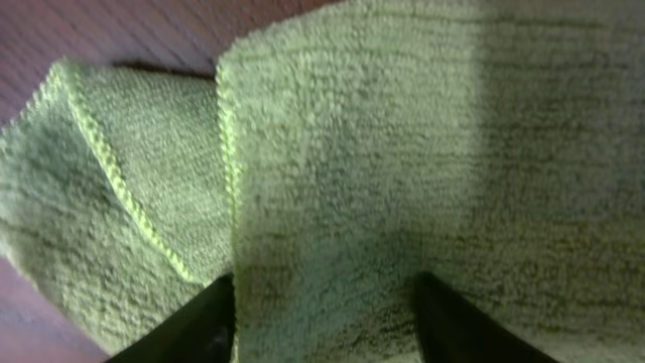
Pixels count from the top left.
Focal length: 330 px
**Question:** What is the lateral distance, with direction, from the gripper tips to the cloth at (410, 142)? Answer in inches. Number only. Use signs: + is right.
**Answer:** 0.9

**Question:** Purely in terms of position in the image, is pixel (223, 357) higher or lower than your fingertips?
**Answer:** lower

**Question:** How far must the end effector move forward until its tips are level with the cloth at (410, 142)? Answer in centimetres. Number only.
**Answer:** 0.7

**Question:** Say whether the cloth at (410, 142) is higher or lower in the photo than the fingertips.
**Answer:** higher

